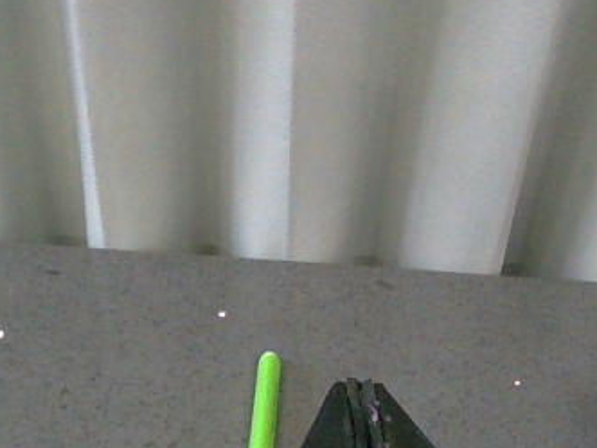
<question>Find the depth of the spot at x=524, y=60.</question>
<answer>Roughly 0.535 meters</answer>
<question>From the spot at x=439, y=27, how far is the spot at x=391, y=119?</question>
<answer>Roughly 0.082 meters</answer>
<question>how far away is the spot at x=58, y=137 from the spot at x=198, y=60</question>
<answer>Roughly 0.145 meters</answer>
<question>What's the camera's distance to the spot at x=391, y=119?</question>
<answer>Roughly 0.593 meters</answer>
